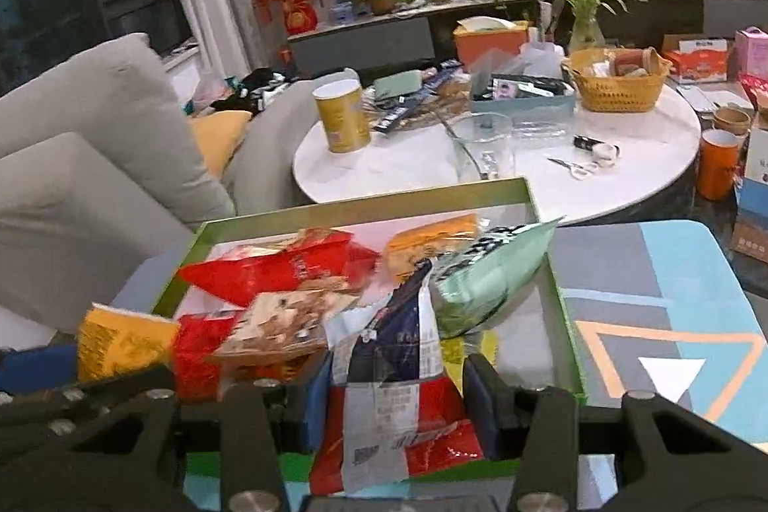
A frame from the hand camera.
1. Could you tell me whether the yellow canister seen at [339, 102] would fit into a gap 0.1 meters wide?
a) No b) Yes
b)
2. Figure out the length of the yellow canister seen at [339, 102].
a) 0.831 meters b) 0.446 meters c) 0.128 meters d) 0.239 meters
c)
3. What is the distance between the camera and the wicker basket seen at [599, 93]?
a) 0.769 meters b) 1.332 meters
a)
